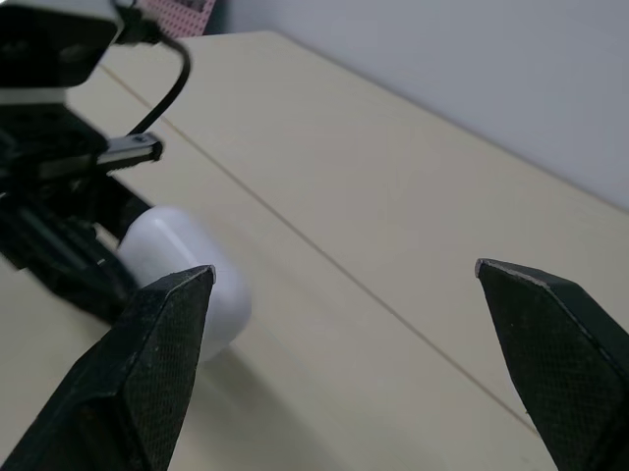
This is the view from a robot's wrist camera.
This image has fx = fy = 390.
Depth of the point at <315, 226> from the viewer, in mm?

368mm from the camera.

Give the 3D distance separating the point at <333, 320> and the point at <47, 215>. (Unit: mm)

That's roughly 203mm.

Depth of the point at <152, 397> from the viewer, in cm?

Estimated at 6.5cm.

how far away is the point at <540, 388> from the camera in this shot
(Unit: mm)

About 75mm.

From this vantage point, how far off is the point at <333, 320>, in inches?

11.5in, roughly.

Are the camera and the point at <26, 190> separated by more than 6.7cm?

yes

